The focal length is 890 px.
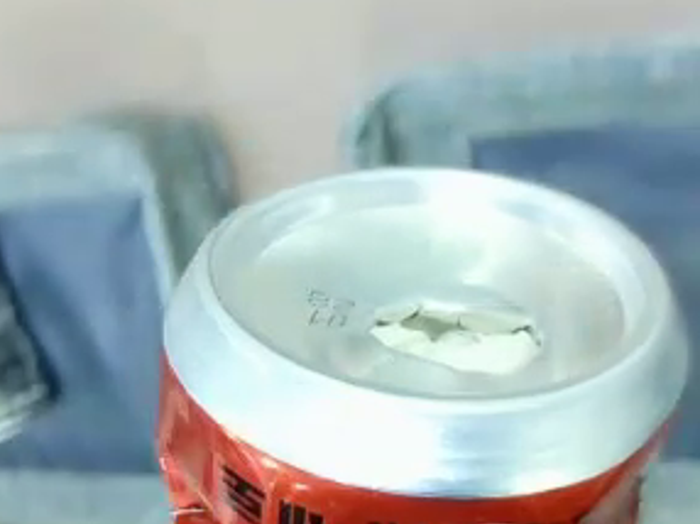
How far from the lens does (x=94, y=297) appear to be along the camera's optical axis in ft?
1.464

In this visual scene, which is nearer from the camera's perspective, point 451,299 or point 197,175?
point 451,299

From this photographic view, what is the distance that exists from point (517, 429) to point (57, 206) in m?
0.388

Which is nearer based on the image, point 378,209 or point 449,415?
point 449,415

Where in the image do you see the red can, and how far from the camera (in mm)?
(414,495), 94 mm

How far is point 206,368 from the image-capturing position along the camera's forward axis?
107mm

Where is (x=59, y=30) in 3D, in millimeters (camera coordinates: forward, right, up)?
(428, -144, 119)

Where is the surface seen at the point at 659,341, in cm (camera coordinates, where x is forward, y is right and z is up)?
(10.4, 3.8, -0.9)

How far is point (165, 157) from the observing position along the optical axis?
1.229ft

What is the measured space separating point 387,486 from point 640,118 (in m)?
0.300

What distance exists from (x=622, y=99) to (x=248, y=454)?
0.293m

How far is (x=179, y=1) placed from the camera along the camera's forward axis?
1.341ft

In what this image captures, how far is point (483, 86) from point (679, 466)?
0.197m

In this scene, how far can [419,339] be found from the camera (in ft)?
0.362

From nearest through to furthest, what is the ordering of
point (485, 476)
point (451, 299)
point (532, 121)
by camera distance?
point (485, 476)
point (451, 299)
point (532, 121)

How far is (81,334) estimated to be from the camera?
17.84 inches

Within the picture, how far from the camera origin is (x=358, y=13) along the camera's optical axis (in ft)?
1.278

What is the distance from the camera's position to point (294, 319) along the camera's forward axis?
112 mm
